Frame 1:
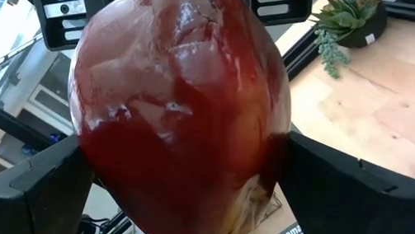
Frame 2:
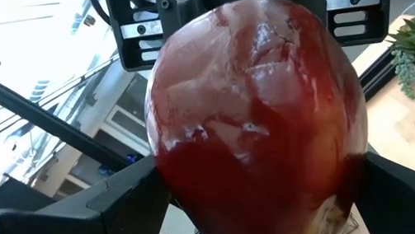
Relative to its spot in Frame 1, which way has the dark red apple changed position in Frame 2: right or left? Right
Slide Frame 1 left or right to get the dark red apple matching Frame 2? Right
